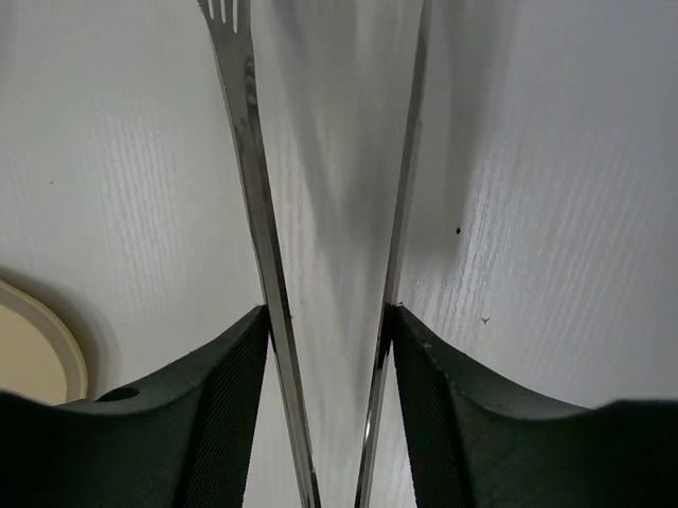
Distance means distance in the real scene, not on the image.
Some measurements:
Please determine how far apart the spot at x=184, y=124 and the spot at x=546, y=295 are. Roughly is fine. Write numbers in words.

Sixteen centimetres.

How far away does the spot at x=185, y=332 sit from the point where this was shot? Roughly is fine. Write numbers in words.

Twenty-one centimetres.

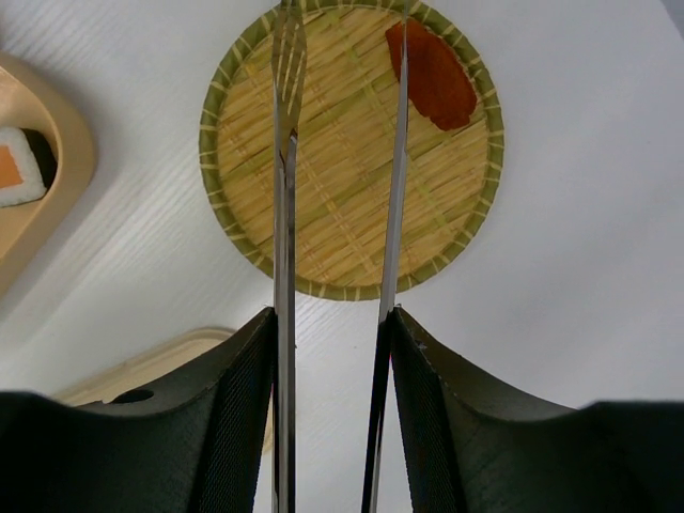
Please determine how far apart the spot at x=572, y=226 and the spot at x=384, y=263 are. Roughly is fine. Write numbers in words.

Fourteen centimetres.

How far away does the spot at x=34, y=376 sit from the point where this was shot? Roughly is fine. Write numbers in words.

Twenty-eight centimetres.

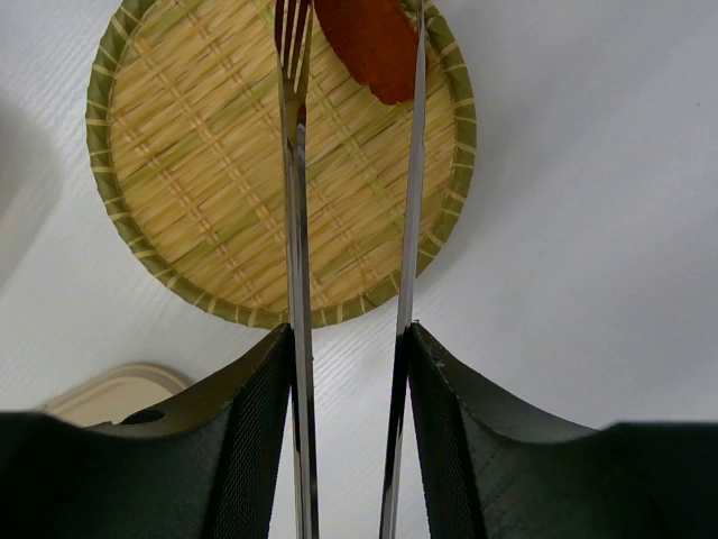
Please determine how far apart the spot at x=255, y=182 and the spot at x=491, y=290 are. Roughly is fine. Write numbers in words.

Thirteen centimetres.

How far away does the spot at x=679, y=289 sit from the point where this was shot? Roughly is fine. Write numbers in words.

Twenty-three centimetres.

